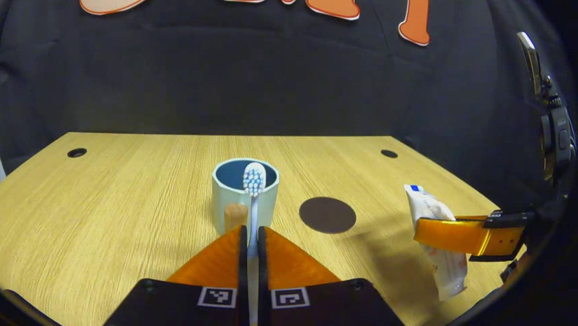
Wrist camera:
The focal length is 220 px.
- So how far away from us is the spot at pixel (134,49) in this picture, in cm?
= 34.9
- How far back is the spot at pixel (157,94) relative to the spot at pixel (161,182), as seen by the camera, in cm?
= 6.8
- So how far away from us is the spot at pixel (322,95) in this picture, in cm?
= 57.6
